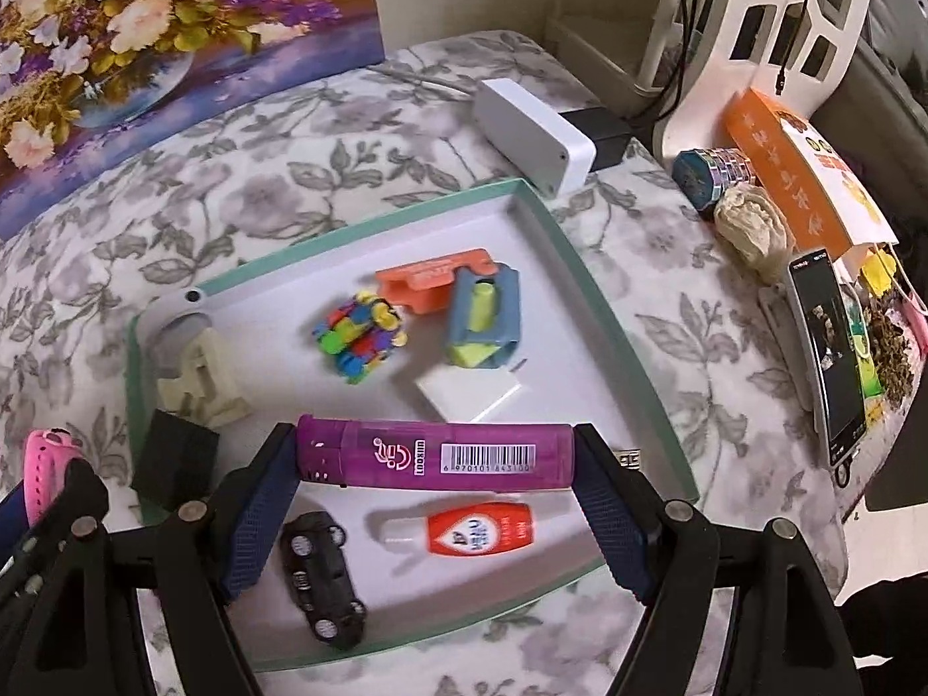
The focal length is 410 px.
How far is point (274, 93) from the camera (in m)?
0.374
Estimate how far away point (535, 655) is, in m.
0.160
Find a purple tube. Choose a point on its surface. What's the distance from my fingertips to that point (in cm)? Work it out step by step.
Where the fingertips would meet: pixel (434, 433), depth: about 12.9 cm
Purple tube: pixel (445, 457), depth: about 10.7 cm
Forward = object depth - fingertip depth = 10.7 - 12.9 = -2.2 cm
Right of the fingertips: about 0.3 cm
Down from the fingertips: about 0.0 cm
Straight-line distance = sqrt(forward^2 + right^2 + down^2) = sqrt((-2.2)^2 + 0.3^2 + 0.0^2) = 2.2 cm
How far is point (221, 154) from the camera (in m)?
0.333
